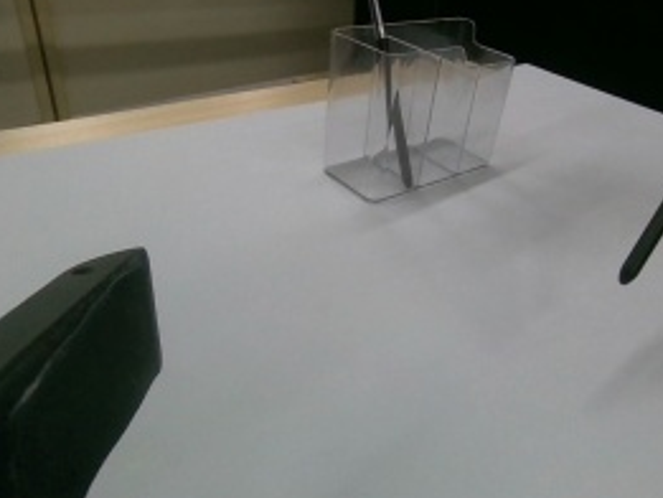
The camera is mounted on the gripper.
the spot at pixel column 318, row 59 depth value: 70.6 inches
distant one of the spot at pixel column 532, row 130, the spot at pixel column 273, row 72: the spot at pixel column 273, row 72
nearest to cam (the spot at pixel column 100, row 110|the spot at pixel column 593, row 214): the spot at pixel column 593, row 214
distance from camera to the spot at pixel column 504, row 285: 12.0 inches
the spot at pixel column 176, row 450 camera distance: 8.3 inches
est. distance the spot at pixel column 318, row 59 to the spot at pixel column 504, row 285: 64.1 inches
